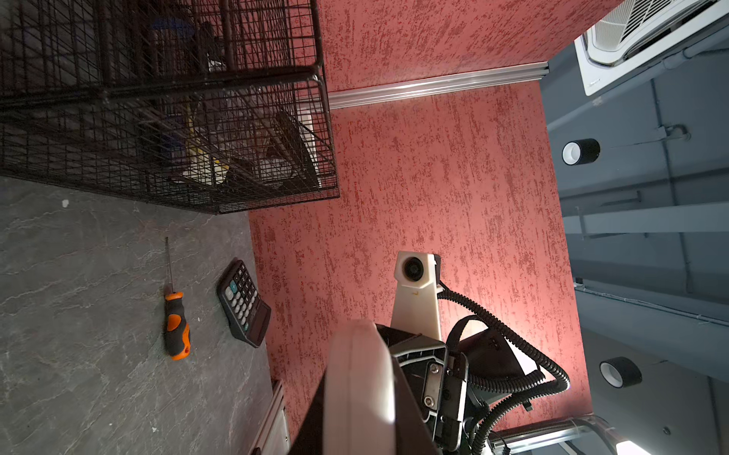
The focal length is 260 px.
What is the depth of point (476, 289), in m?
0.783
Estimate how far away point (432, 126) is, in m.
0.786
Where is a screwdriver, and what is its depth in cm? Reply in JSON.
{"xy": [178, 329], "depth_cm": 33.0}
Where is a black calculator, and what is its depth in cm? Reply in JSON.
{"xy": [246, 310], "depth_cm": 53.1}
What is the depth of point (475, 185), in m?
0.790
